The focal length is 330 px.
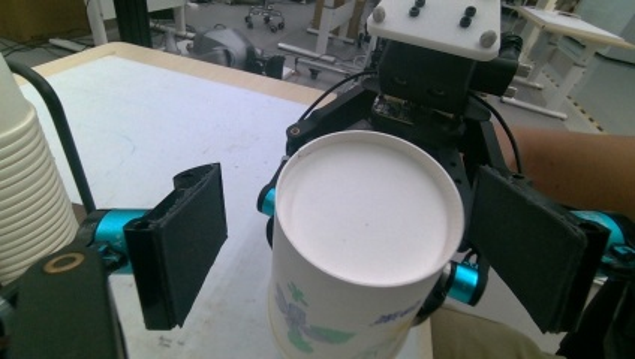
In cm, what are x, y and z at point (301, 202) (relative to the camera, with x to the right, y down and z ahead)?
(-0.4, 0.6, 8.7)

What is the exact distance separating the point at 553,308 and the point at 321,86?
2.181 metres

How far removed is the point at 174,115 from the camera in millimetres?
415

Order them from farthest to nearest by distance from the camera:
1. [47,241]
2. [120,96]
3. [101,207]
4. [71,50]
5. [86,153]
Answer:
[71,50]
[120,96]
[86,153]
[101,207]
[47,241]

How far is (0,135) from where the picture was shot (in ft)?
0.504

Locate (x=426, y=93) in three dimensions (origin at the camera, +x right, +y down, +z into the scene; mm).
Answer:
(52, -42, 157)

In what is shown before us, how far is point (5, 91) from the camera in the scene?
6.10 inches

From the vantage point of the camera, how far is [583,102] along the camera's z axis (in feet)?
10.027

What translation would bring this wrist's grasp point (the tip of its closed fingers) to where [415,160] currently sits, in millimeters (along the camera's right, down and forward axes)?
(19, -13, -19)

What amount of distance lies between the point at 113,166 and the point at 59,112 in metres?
0.154

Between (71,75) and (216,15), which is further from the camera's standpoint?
(216,15)

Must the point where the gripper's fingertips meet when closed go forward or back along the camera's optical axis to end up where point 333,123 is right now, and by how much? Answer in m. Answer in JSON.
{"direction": "forward", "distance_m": 0.070}

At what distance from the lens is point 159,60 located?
1.854 ft

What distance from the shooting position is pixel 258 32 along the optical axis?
2.861m

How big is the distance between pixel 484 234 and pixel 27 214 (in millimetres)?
224

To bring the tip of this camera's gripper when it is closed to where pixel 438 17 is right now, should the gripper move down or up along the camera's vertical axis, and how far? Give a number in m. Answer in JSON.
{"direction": "up", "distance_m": 0.074}

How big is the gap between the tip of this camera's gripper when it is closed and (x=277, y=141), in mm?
308

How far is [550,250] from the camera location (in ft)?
0.228

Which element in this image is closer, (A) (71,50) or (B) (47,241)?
(B) (47,241)

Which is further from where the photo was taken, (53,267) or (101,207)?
(101,207)

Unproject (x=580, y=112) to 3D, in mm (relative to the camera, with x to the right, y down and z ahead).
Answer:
(2401, -609, 2946)

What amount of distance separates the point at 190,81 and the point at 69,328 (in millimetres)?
512

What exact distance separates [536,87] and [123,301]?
4226 millimetres

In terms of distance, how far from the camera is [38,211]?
0.598 feet

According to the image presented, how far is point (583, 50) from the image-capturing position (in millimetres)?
2754

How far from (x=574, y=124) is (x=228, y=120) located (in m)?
3.403

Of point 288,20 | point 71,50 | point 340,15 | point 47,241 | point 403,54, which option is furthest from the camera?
point 288,20
